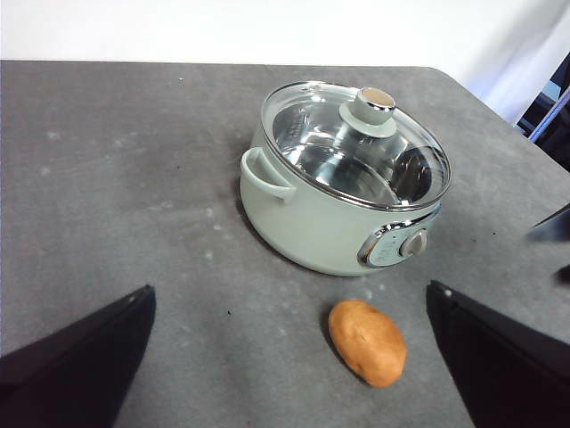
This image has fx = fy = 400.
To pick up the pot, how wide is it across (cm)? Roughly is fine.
23 cm
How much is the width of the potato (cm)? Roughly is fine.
6 cm
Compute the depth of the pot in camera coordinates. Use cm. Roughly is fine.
44 cm
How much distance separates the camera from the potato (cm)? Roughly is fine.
40 cm
